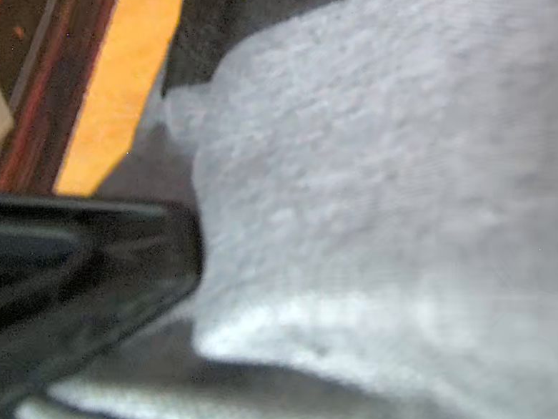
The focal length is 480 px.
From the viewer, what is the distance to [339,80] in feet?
0.21

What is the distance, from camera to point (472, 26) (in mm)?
52

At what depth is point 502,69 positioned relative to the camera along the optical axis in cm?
4.9

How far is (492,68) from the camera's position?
0.05 metres

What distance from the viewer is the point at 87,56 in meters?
0.56

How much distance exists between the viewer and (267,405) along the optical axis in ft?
0.19

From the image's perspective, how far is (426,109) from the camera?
0.176ft

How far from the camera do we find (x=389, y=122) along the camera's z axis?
56 millimetres
